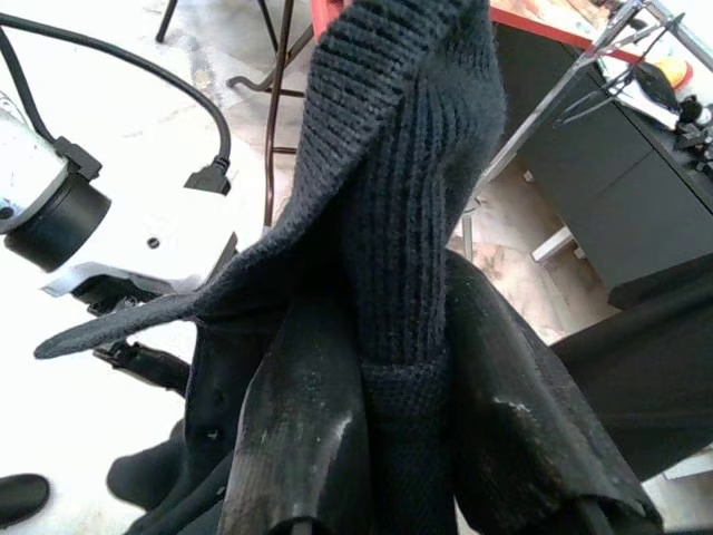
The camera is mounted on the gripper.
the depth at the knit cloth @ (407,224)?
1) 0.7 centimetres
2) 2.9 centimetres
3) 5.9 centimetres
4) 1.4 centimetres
3)
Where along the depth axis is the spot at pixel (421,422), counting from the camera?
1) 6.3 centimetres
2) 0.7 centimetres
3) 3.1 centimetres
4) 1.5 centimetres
1)
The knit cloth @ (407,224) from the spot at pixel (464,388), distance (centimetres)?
2.3 centimetres
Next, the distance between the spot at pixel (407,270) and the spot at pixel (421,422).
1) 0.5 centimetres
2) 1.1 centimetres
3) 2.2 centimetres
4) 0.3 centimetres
3)
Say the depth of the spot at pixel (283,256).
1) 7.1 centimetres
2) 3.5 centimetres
1)
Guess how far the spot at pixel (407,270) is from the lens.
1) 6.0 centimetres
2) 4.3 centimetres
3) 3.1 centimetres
1)
